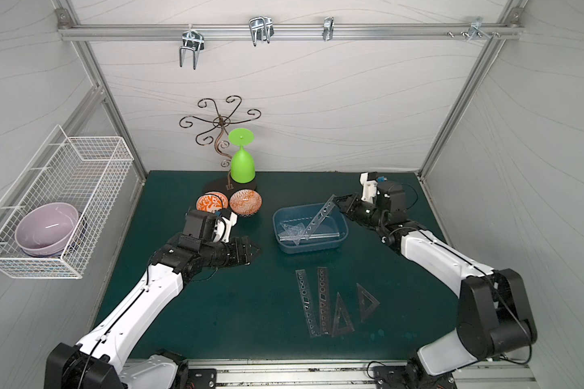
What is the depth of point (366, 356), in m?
0.80
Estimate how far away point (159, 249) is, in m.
0.60
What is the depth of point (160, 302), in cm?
51.1
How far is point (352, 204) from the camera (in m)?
0.78
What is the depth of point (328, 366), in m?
0.79
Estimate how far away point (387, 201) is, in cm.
69.7
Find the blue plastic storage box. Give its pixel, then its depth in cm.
(310, 227), 91.0 cm
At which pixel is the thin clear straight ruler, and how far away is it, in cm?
(296, 236), 102.4 cm
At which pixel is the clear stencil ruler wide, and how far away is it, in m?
(301, 275), 0.947 m
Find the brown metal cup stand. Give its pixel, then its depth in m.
(226, 184), 1.155 m
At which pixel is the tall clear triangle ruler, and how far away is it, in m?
(343, 325), 0.850 m
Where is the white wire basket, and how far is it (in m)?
(76, 183), 0.770 m
